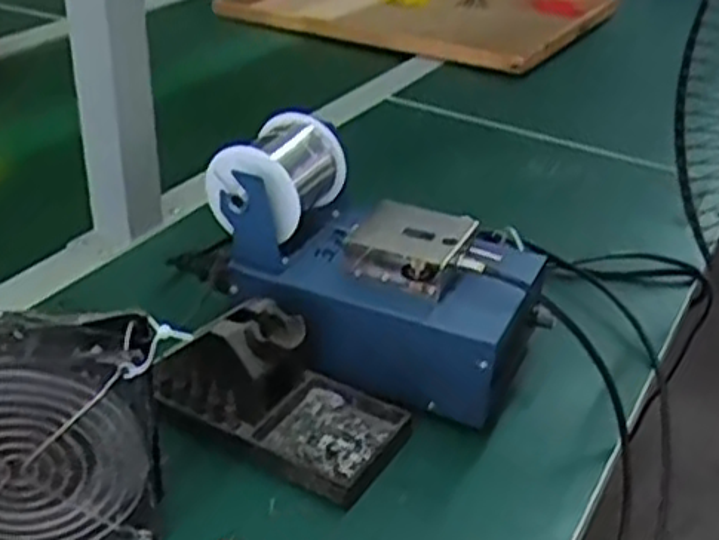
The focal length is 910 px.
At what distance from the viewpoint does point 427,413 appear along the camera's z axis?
1.842ft

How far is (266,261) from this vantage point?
22.35 inches

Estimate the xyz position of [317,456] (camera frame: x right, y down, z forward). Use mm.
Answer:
(-24, 106, 520)

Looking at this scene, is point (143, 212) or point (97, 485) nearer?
point (97, 485)

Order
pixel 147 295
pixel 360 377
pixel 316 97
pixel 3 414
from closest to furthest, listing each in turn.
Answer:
pixel 3 414
pixel 360 377
pixel 147 295
pixel 316 97

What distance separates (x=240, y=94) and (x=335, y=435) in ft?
3.070

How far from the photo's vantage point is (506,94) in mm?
1071

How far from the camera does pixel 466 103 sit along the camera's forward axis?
111.0cm

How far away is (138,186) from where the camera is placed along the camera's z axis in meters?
0.718

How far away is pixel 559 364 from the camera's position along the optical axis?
1.856 ft

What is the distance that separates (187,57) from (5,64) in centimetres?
33.5

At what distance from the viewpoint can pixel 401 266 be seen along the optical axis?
573mm

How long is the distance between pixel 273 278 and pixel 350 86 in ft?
2.599

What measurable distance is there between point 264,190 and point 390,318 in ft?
0.354

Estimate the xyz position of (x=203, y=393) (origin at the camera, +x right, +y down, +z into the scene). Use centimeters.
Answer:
(-8.9, 7.1, 52.9)

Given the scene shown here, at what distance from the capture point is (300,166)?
580mm

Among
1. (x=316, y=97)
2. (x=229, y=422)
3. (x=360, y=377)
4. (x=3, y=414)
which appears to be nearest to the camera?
(x=3, y=414)

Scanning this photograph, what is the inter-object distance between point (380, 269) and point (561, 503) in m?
0.192

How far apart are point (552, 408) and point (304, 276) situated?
0.586ft

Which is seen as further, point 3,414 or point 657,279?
point 657,279

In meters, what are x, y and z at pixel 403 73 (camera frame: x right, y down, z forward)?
(0.061, -0.268, 1.241)

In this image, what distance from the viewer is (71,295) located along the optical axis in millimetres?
659

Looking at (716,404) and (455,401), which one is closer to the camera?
(455,401)
